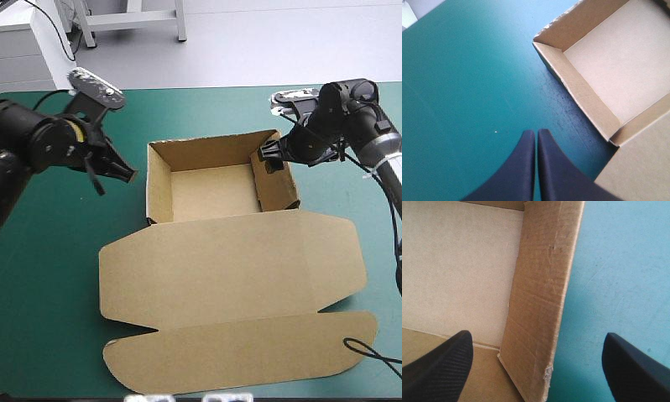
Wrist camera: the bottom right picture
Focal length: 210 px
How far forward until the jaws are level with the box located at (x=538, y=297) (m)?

0.060

